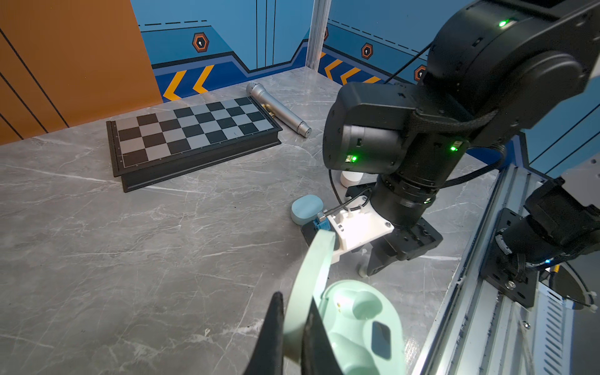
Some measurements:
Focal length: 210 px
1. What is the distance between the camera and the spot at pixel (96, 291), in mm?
About 266 mm from the camera.
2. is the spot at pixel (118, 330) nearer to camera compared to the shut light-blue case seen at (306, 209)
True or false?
True
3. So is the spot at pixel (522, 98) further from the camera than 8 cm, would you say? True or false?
True
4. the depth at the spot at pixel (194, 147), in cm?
It's 40.2 cm away.
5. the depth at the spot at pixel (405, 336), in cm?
Looks like 27.8 cm.
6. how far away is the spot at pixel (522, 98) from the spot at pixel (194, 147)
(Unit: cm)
About 42.7 cm.
